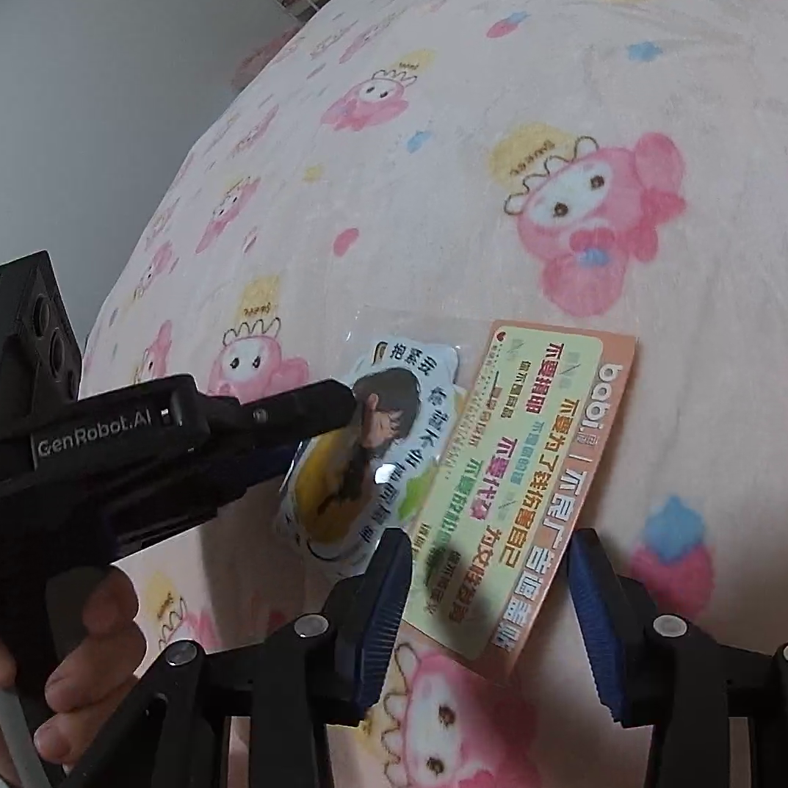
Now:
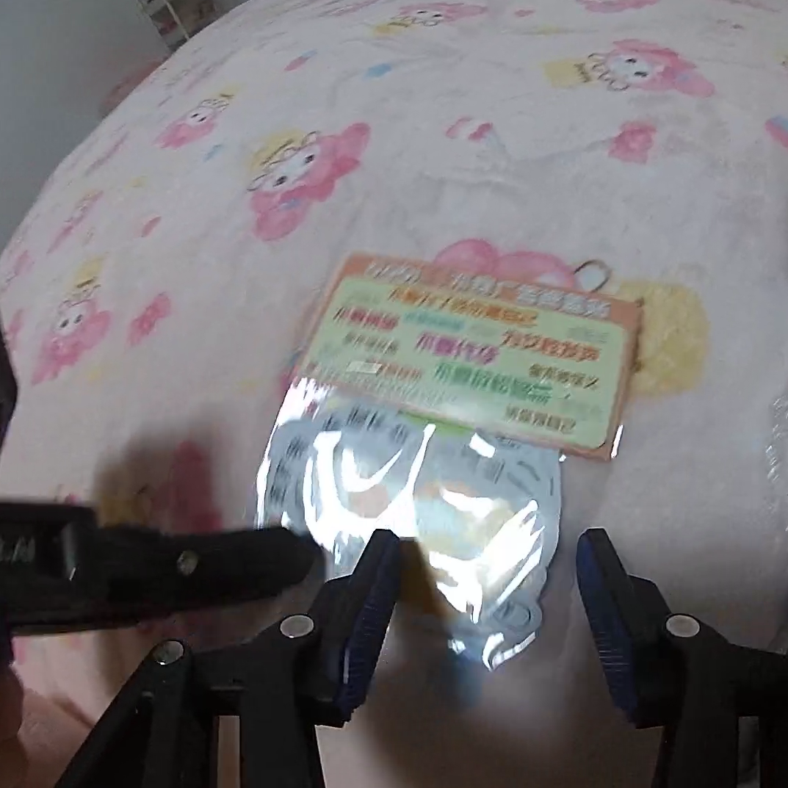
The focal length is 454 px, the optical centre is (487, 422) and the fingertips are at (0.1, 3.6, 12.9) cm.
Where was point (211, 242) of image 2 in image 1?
[461, 289]
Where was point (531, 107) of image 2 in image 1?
out of view
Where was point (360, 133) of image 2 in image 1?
[665, 151]
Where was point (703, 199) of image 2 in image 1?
out of view
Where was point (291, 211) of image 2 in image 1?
[600, 270]
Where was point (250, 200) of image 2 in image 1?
[516, 232]
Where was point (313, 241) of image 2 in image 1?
[654, 331]
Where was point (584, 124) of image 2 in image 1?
out of view
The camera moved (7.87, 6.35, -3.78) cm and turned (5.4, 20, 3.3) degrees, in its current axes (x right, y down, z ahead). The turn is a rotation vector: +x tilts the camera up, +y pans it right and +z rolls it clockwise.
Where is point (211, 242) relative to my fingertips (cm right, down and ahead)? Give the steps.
Match in image 1: (461, 289)
Lens distortion: too large to triangulate
Estimated depth ≈ 19.9 cm
Right of the camera ≈ -15.0 cm
Down from the camera ≈ -9.7 cm
From the fingertips = (right, down, depth) - fingertips = (-15.0, -9.7, 19.9) - (0.1, 3.6, 12.9) = (-15.1, -13.3, 7.0) cm
Between the fingers? no
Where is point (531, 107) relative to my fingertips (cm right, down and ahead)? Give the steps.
Match in image 1: out of view, so can't triangulate
Estimated depth ≈ 19.0 cm
Right of the camera ≈ 2.2 cm
Down from the camera ≈ -16.0 cm
From the fingertips = (right, down, depth) - fingertips = (2.2, -16.0, 19.0) - (0.1, 3.6, 12.9) = (2.1, -19.6, 6.1) cm
Between the fingers? no
